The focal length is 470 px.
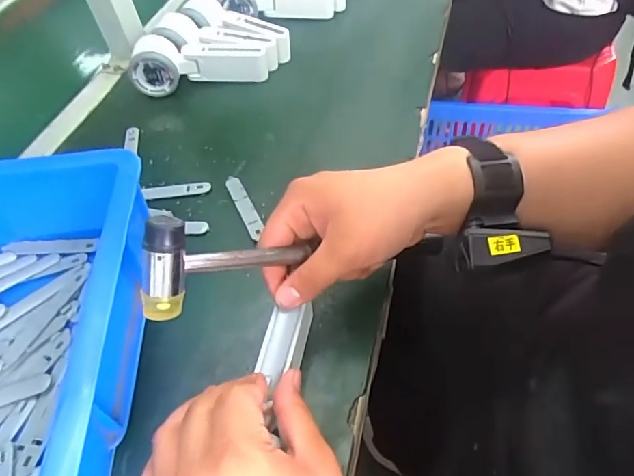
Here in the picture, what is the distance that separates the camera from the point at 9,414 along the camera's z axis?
0.349 m

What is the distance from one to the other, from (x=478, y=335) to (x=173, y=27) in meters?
0.530

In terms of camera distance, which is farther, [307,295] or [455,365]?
[455,365]

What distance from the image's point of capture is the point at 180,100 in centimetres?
60.4

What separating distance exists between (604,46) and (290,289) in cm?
102.7

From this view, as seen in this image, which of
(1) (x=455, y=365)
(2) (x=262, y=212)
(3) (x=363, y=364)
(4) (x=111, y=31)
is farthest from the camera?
(4) (x=111, y=31)

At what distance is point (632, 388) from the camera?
0.255 m

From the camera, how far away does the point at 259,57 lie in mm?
577

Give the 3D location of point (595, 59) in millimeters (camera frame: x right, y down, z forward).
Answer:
(604, -386, 1030)

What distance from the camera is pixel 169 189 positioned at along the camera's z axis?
493mm

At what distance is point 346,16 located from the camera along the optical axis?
2.353ft

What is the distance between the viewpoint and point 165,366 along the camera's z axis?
0.373m

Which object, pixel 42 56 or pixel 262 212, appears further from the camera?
pixel 42 56

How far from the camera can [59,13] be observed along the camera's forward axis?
1.093 meters

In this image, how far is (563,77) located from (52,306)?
108.3 centimetres

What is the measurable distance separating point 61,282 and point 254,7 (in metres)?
0.462

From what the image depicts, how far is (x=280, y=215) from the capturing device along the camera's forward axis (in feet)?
1.093

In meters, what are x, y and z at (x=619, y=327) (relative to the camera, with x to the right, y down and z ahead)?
(0.175, 0.052, 0.275)

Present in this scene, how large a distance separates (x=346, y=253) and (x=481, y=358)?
0.981ft

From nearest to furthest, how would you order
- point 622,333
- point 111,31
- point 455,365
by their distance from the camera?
point 622,333, point 455,365, point 111,31

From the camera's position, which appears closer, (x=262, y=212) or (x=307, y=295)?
(x=307, y=295)

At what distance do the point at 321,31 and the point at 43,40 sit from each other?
0.792m

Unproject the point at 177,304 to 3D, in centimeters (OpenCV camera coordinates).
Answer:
(-8.5, 4.1, 29.1)
